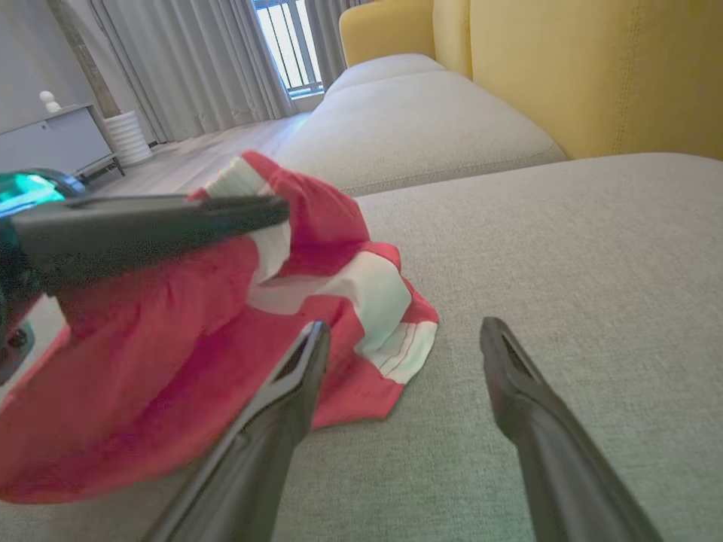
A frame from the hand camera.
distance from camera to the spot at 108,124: 2.92 m.
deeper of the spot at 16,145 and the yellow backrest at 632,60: The spot at 16,145.
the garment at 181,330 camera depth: 0.14 m.
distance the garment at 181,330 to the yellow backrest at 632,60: 0.60 m.
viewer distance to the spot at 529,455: 0.06 m.
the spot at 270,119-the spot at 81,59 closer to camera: The spot at 81,59.
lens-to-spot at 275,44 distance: 3.48 m.
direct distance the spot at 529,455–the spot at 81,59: 3.77 m.
